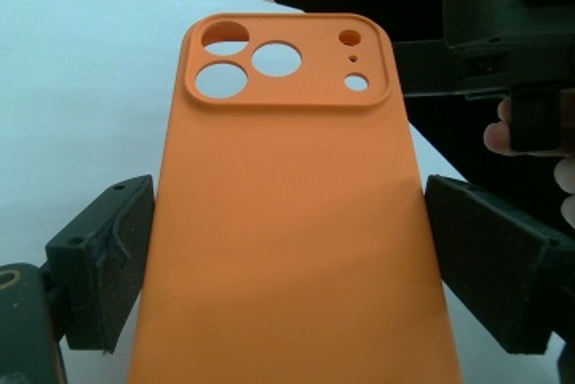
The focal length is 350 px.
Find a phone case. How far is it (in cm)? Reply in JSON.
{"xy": [293, 292], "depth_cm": 7.9}
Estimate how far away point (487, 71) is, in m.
0.16
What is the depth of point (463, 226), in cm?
7.7
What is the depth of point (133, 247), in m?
0.08
